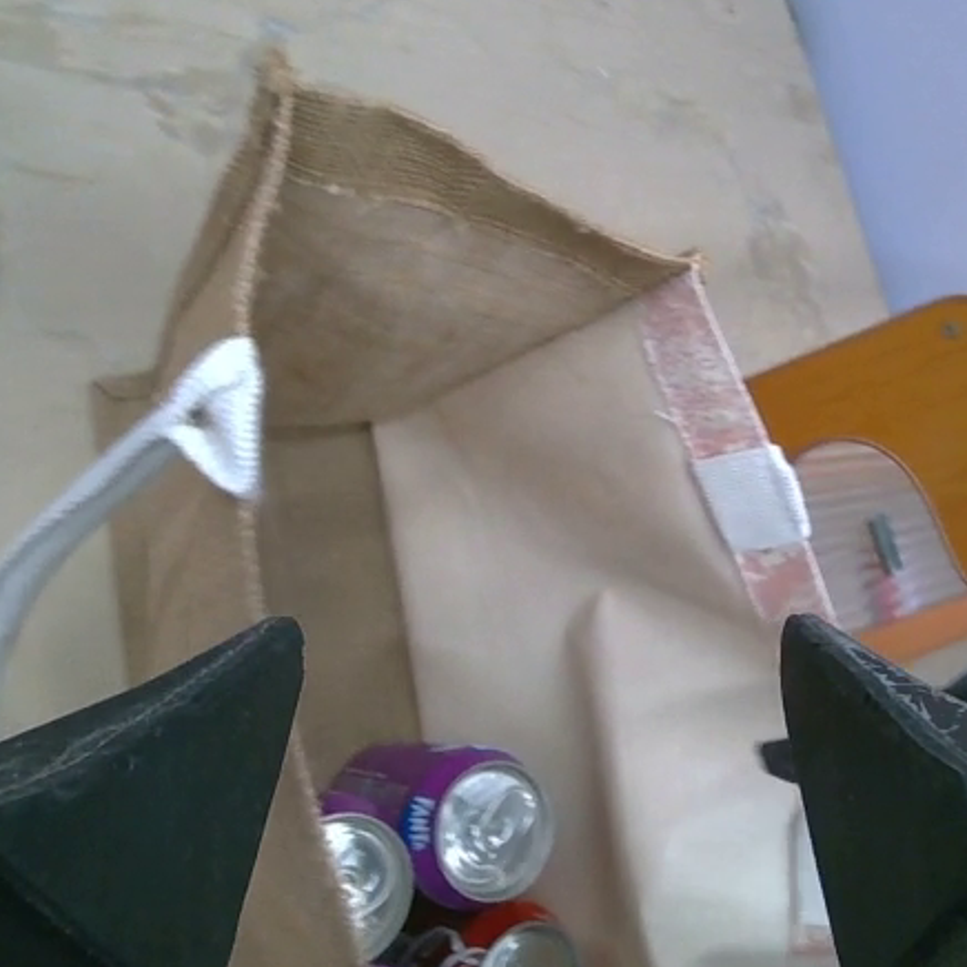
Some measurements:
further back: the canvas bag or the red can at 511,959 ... the canvas bag
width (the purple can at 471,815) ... 2.2 inches
